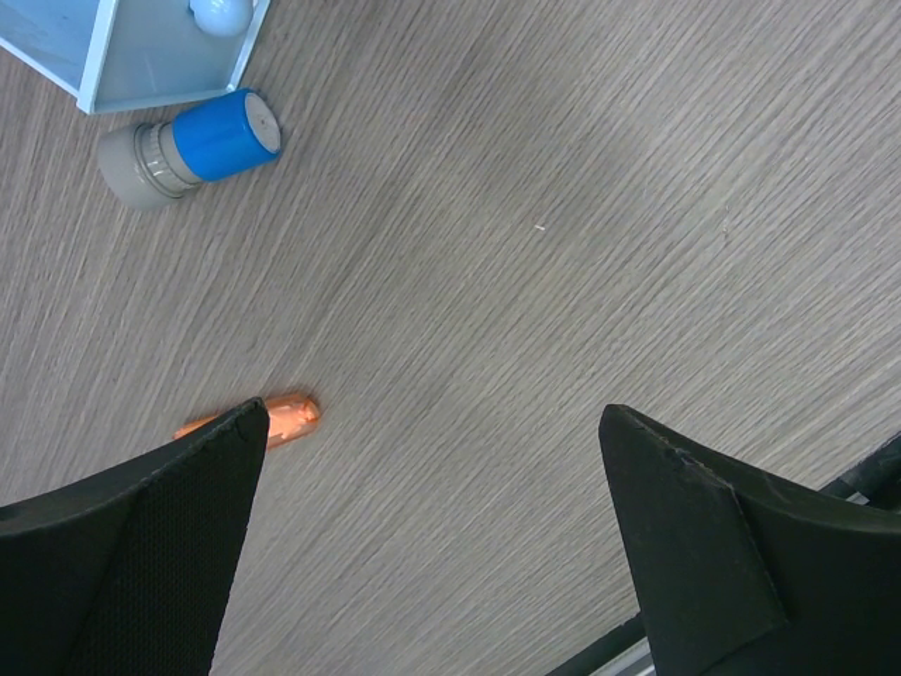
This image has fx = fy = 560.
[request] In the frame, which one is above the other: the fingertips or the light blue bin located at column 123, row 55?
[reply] The light blue bin located at column 123, row 55
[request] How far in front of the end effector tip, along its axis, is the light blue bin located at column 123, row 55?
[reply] Approximately 0.080 m
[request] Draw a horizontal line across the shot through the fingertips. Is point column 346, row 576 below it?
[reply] Yes
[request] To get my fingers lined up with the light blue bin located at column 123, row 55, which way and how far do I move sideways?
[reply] 0.089 m to the left
